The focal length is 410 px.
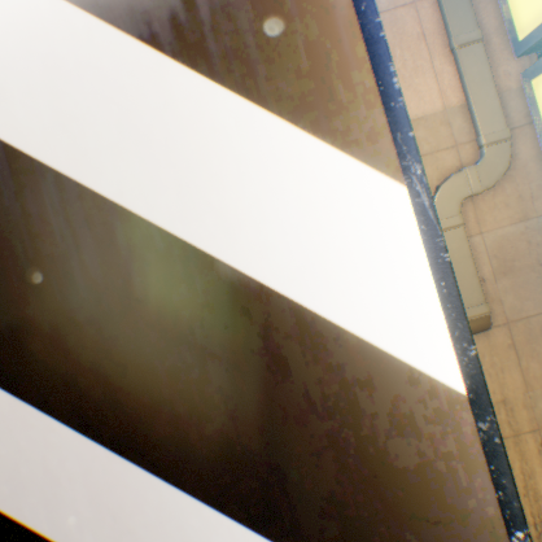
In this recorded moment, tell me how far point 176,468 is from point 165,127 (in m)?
0.77

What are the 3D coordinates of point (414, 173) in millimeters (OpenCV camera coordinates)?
(328, -226, 952)

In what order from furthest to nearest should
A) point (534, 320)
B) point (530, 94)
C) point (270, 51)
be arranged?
point (534, 320) → point (530, 94) → point (270, 51)

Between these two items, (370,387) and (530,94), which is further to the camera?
(530,94)

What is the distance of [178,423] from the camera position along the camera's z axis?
955mm

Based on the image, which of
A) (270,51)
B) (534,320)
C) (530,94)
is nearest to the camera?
(270,51)

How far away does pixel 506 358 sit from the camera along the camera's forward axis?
4712 mm

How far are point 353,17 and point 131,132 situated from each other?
56cm

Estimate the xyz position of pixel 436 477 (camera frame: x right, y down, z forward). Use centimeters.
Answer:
(37, 46, 96)

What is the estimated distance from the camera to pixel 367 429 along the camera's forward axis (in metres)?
0.95

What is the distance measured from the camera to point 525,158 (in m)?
4.58

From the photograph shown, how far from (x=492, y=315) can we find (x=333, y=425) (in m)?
4.39

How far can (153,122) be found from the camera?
92 cm

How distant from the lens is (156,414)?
0.95 metres

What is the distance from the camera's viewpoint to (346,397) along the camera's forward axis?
3.11 feet

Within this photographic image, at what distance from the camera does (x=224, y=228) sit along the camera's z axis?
3.05 feet

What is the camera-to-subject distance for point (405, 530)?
0.96 meters

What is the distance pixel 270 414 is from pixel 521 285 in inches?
182

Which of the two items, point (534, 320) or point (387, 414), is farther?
point (534, 320)

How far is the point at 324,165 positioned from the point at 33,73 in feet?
2.28

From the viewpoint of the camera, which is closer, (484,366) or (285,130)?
(285,130)

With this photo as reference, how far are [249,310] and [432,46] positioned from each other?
15.7 feet

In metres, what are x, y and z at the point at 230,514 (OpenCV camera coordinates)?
(-0.09, 0.55, 0.97)
